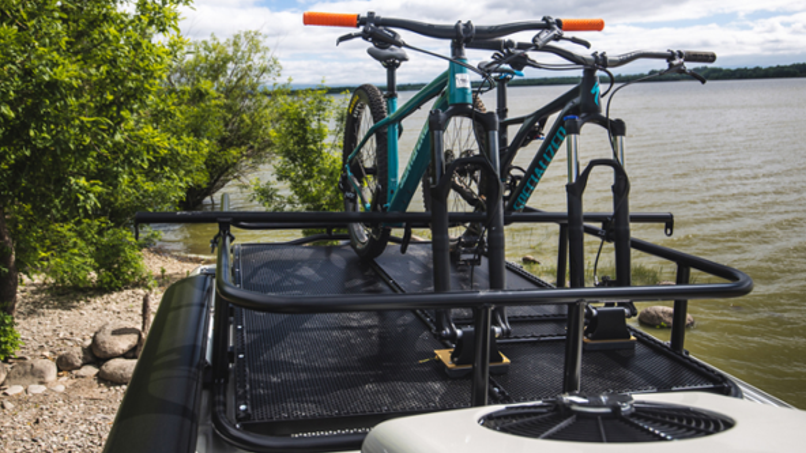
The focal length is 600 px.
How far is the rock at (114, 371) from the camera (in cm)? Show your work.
Opposite edges: (98, 370), (133, 370)
Real span ~ 33.4 cm
Span in pixels = 133 - 98 = 35 px
Depth = focal length * real span / span in pixels = 600 * 33.4 / 35 = 572.6 cm
